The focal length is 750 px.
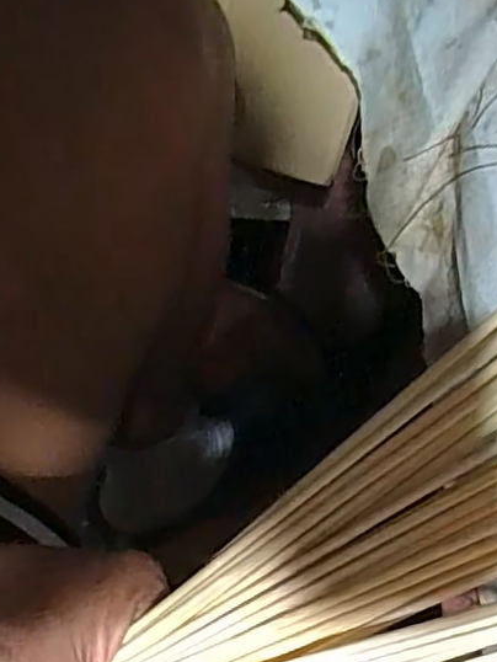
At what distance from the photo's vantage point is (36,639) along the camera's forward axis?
212mm

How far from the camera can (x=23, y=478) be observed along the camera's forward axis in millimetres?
336

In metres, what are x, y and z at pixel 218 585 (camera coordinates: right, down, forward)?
(-0.009, 0.075, 0.212)

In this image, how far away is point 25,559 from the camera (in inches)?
8.99

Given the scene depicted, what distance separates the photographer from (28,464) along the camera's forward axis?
33.5 centimetres

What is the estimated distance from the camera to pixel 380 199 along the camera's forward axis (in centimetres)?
39.5

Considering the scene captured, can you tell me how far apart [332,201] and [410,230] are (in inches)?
10.02

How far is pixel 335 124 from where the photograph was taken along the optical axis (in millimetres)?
472

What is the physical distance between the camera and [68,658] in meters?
0.21

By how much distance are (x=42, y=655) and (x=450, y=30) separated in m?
0.34

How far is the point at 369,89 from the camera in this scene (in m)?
0.44

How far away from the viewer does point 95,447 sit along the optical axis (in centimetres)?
36.2

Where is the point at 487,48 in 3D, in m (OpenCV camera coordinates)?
(0.111, -0.126, 0.369)

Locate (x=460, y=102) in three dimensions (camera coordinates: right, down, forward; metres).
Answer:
(0.101, -0.104, 0.374)
